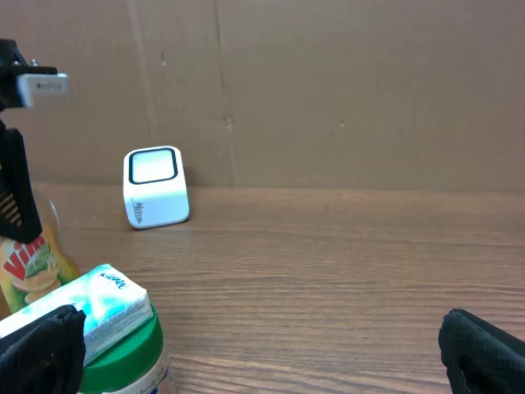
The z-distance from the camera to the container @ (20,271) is 0.251 meters.
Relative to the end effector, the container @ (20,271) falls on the left.
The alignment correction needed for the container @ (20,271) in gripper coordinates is 0.180 meters left and 0.083 meters down.
